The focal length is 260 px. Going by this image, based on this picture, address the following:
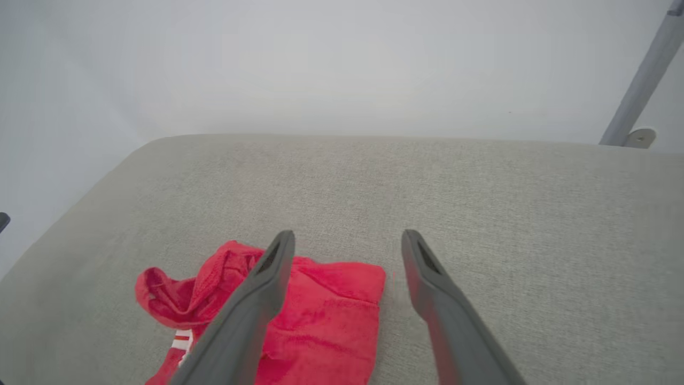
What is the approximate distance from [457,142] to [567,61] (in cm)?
22.6

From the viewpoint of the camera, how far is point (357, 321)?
197 mm

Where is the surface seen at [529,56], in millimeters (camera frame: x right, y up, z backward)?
(300, 218, -410)

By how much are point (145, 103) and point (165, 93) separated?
112 millimetres

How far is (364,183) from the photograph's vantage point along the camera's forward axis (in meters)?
0.347

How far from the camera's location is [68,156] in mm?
755

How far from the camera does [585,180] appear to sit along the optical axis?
29.3 cm

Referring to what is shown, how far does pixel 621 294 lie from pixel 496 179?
155 mm

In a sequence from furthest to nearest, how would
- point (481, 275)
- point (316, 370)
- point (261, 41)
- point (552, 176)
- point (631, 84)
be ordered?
point (261, 41) > point (631, 84) > point (552, 176) > point (481, 275) > point (316, 370)

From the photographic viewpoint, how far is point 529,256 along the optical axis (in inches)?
9.45

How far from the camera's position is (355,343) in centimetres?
18.8

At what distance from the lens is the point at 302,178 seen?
1.246ft

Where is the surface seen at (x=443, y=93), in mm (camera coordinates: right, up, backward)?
(192, 188, -496)

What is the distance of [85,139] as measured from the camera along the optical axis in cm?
79.6

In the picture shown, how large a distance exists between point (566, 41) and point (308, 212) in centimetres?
46.0

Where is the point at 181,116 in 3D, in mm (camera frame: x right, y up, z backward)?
(-474, 225, -765)

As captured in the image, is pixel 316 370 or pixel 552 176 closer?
pixel 316 370

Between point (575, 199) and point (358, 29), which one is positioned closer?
point (575, 199)

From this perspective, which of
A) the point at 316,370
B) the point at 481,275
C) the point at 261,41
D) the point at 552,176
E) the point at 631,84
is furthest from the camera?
the point at 261,41

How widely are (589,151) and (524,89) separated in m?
0.171

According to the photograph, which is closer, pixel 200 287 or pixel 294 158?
pixel 200 287

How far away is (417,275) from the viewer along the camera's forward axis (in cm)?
8.4

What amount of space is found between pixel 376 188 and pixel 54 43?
985 millimetres
